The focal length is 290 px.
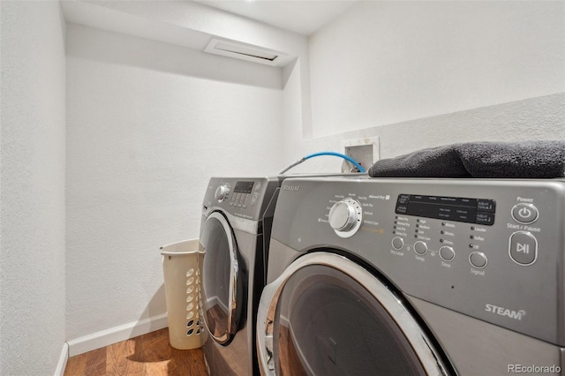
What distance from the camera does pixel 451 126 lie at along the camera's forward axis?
1.30m

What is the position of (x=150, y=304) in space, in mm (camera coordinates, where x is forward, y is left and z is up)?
(1807, 834, -739)

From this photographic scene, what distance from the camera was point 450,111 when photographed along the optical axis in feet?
4.46

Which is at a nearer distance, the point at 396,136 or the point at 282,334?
the point at 282,334

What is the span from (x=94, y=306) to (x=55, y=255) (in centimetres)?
52

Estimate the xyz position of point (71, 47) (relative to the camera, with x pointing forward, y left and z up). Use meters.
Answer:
(1.61, 1.19, 0.79)

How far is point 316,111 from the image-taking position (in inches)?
85.1

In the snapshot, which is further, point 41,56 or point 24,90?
point 41,56

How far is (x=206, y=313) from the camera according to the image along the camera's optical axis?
1.27m

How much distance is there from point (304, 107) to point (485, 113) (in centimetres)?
122

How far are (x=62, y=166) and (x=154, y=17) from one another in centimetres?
96

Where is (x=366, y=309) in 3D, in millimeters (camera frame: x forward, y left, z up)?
(515, -152, -219)

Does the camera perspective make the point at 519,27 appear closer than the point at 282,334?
No

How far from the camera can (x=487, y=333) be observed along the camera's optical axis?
1.19 ft

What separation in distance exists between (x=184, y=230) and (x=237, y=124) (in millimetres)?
852

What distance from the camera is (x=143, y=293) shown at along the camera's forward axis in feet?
5.85

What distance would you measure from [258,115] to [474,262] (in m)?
2.01

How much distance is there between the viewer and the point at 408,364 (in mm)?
448

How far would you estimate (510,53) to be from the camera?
1.16 metres

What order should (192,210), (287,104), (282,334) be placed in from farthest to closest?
(287,104) > (192,210) > (282,334)

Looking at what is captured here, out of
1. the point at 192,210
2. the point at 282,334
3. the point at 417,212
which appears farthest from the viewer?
the point at 192,210

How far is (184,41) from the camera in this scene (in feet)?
6.09

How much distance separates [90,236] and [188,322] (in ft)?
2.44
